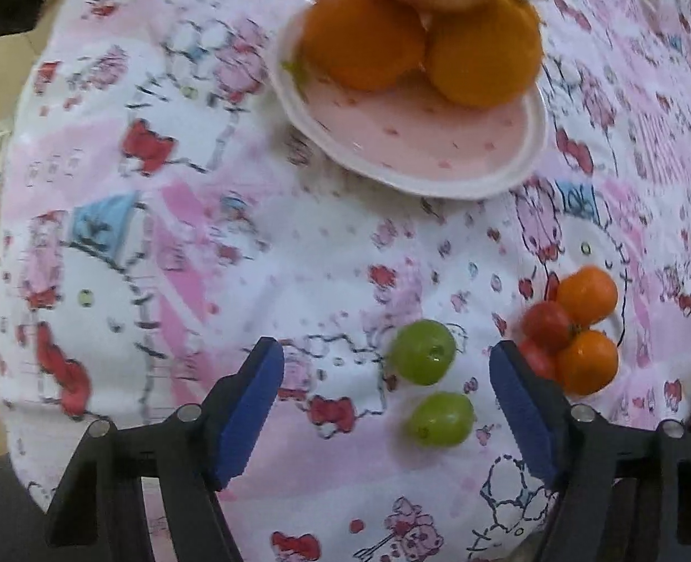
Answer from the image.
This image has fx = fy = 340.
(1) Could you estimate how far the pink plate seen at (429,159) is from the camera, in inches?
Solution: The pink plate seen at (429,159) sits 8.0in from the camera.
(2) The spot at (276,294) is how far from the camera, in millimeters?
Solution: The camera is separated from the spot at (276,294) by 175mm.
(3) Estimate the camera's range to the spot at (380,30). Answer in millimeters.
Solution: Along the camera's viewing axis, the spot at (380,30) is 152mm out.
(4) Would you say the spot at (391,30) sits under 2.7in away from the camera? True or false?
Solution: false
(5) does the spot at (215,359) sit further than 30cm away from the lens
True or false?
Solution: false
